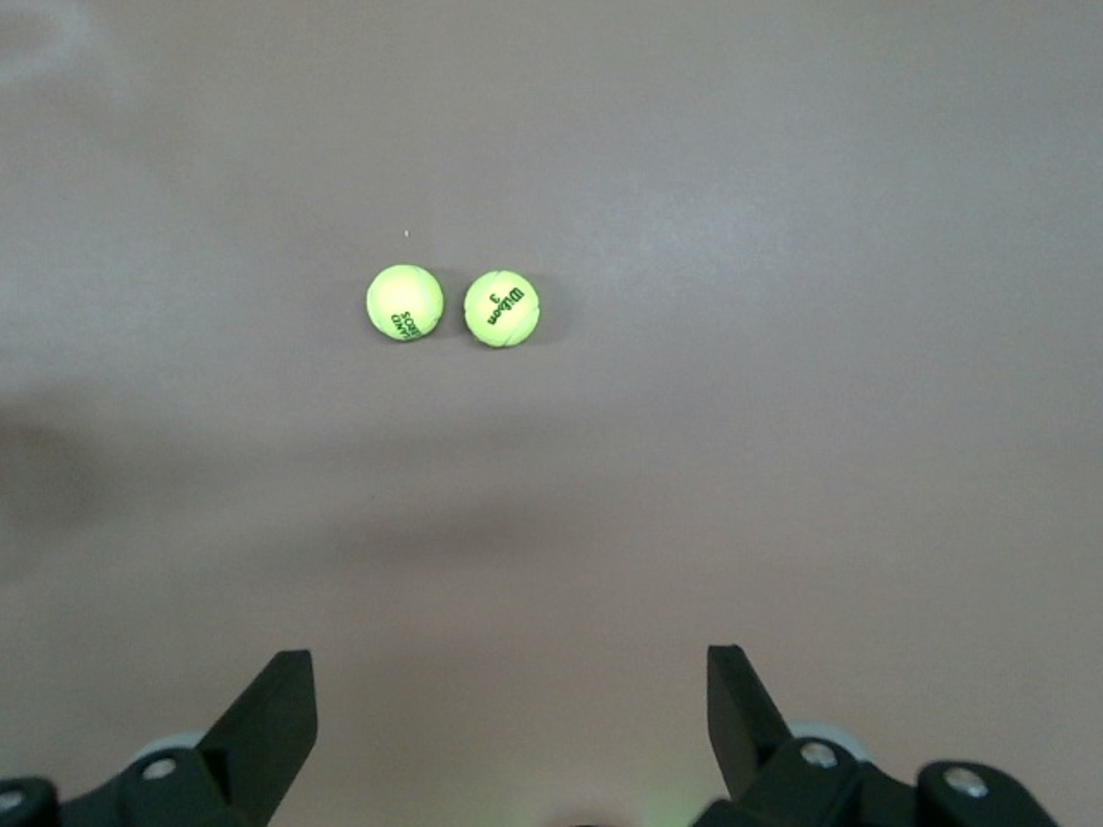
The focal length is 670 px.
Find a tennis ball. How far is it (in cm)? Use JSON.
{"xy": [404, 293], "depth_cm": 58.1}
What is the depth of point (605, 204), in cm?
62.4
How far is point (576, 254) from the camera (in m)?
0.632
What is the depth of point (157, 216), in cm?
63.9
